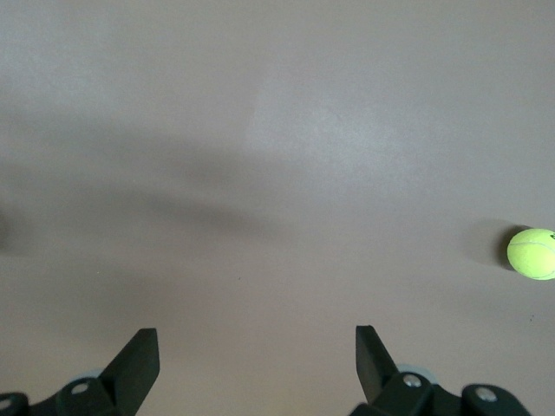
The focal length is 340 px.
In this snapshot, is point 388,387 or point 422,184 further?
point 422,184

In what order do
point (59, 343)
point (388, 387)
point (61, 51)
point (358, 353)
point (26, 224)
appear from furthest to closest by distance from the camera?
point (59, 343)
point (26, 224)
point (61, 51)
point (358, 353)
point (388, 387)

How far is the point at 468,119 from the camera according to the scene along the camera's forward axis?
0.434 m

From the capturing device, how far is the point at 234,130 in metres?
0.440

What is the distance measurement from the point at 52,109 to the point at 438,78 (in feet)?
1.649

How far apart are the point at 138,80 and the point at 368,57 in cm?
29.5

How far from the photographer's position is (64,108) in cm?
43.7

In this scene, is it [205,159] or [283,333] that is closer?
[205,159]

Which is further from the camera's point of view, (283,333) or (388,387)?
(283,333)

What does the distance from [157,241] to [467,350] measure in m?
0.482

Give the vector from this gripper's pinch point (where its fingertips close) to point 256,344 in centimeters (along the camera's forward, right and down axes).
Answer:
(33.3, -2.4, 14.1)

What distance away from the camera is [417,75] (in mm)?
425

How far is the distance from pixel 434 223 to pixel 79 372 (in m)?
0.570

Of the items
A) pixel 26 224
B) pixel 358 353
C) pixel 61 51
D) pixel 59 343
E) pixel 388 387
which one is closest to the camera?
pixel 388 387

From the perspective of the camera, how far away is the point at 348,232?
0.464 meters

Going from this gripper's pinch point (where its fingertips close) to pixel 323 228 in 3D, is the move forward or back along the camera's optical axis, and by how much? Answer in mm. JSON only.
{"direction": "forward", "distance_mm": 299}

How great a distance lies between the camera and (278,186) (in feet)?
1.486

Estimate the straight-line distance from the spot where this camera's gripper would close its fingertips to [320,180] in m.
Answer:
0.311

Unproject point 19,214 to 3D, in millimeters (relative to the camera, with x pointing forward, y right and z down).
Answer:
(464, -363, 7)

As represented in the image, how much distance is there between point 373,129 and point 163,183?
0.947 ft

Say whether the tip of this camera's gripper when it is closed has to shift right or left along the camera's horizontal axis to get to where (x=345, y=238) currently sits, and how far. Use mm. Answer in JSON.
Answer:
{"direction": "right", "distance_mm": 102}

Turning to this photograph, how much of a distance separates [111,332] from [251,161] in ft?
1.081

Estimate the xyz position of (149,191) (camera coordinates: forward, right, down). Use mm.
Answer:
(456, -177, -24)

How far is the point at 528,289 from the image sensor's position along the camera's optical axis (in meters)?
0.477

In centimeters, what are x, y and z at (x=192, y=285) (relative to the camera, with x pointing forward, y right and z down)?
(48.1, -12.4, 10.9)

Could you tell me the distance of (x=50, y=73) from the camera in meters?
0.429

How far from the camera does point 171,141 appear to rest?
1.454ft
